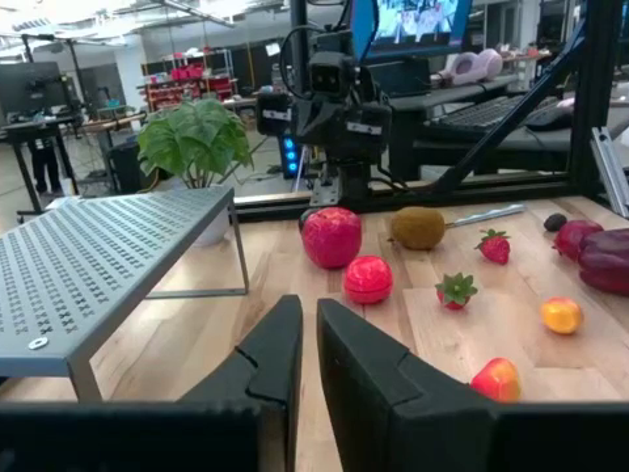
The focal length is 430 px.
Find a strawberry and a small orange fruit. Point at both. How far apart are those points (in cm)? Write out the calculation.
Strawberry: at (494, 244), depth ≈ 41.2 cm
Small orange fruit: at (561, 312), depth ≈ 31.1 cm
Gap across the image ≈ 4.9 cm
Depth gap = 41.2 - 31.1 = 10.1 cm
Total distance = √(gap across the image² + depth gap²) = √(4.9² + 10.1²) = 11.2 cm
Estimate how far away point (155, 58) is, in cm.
378.8
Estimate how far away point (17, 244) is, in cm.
32.3
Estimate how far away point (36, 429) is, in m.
0.035
